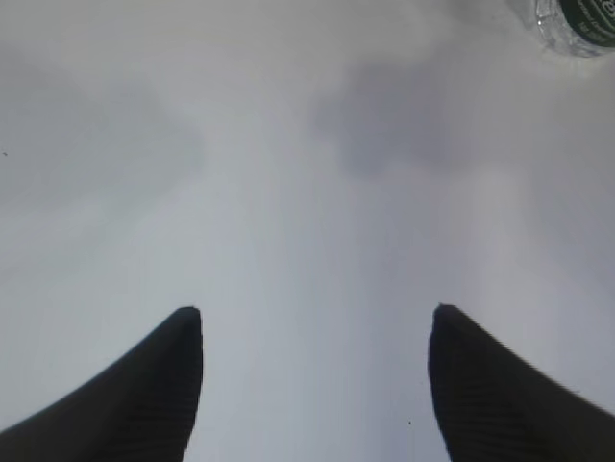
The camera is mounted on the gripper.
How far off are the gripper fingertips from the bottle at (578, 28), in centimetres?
23
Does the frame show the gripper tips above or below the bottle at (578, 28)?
below
